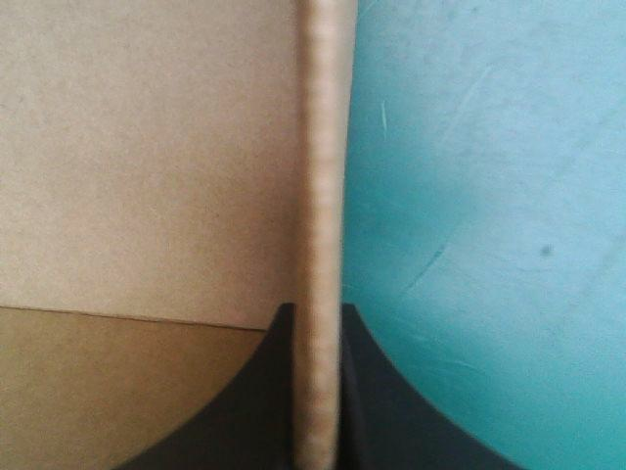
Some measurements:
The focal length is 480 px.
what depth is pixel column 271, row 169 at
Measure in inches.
It's roughly 6.8 in from the lens.

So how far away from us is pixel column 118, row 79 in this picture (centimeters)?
Its depth is about 17.2 cm.

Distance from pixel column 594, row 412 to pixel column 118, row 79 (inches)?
Around 8.6 in, point to point.

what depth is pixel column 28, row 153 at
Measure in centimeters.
Close to 18.0 cm.

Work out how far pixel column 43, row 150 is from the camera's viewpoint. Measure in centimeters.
Depth: 18.0 cm.

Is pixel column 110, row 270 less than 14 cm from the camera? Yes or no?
No.

